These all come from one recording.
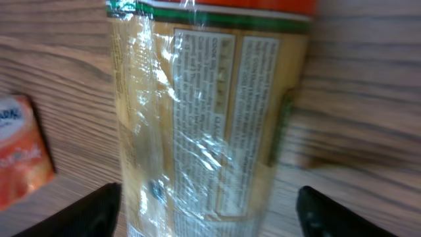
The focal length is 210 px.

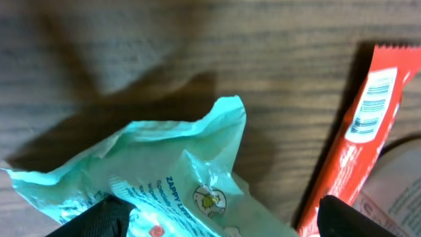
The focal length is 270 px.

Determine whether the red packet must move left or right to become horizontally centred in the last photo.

left

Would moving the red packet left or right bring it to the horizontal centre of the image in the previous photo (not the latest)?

right

